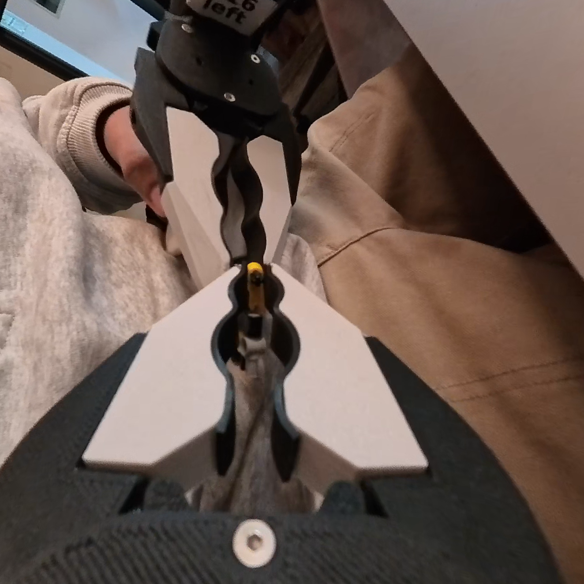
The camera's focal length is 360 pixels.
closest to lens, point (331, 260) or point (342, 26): point (331, 260)
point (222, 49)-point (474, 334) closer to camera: point (474, 334)
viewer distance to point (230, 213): 21.0 centimetres
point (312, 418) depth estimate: 7.3 centimetres
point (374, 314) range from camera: 18.1 centimetres
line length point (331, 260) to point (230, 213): 6.6 centimetres
